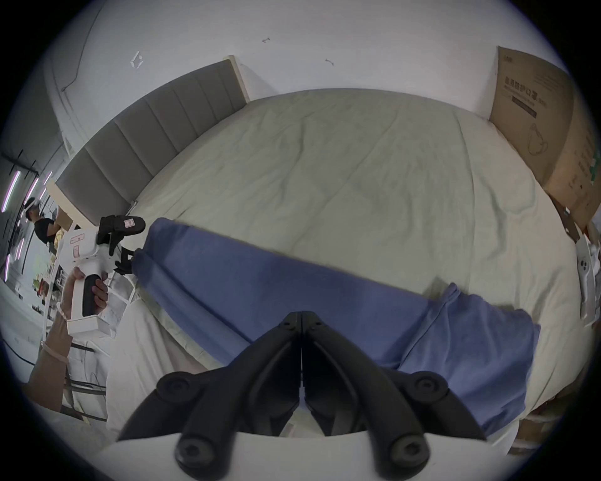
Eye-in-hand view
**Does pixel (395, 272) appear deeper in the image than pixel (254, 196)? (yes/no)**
No.

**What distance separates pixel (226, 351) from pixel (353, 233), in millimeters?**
208 millimeters.

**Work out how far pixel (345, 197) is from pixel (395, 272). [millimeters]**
134 millimeters.

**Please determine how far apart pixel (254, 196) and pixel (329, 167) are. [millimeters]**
146 millimeters.

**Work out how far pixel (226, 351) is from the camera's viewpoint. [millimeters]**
162 millimeters.

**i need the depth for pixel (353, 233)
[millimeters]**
221 millimeters.

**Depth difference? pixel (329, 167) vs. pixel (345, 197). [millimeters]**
47 millimeters.

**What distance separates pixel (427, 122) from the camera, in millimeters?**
369 millimeters.

